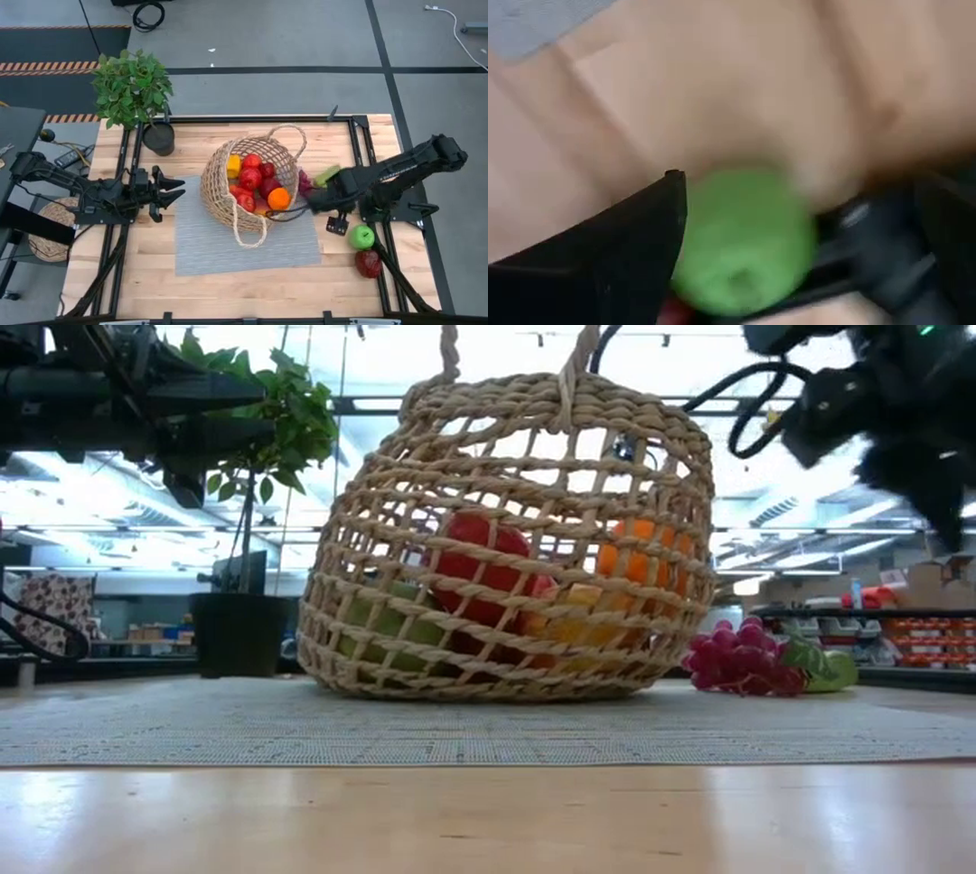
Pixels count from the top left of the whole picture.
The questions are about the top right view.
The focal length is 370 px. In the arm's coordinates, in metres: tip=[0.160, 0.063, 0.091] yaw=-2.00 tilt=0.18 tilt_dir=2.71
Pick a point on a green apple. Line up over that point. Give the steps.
Green apple: pixel (743, 239)
Going straight down, the gripper lands at: (794, 55)
Gap right in the image ≈ -0.027 m
Gap up in the image ≈ -0.088 m
Image right, in the arm's axes = (cos(yaw), sin(yaw)) = (cos(-2.00), sin(-2.00)) = (-0.416, -0.909)
Image up, in the arm's axes = (-sin(yaw), cos(yaw)) = (0.909, -0.416)
Move = gap right × image right + gap up × image up = -0.027 × (-0.416, -0.909) + (-0.088) × (0.909, -0.416) = (-0.069, 0.061) m
New position = tip + move = (0.160, 0.063) + (-0.069, 0.061) = (0.091, 0.124) m
Length of the move = √((-0.069)² + 0.061²) = 0.092 m
Lined up already (within 0.02 m)? 0.092 ≥ 0.02, so no
